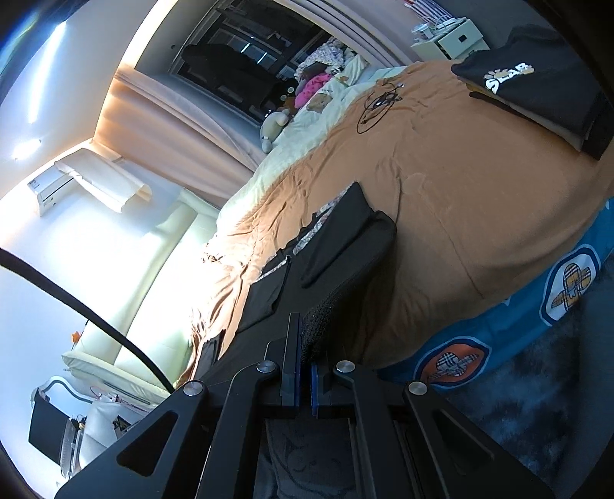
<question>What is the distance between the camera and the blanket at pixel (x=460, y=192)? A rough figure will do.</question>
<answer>0.25 m</answer>
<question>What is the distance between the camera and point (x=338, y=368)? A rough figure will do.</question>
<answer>0.08 m</answer>
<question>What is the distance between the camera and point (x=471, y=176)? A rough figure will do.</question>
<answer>0.24 m</answer>
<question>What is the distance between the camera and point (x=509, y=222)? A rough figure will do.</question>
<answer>0.17 m</answer>
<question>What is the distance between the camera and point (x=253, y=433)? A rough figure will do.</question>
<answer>0.05 m</answer>
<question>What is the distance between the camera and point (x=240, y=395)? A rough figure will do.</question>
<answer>0.06 m</answer>
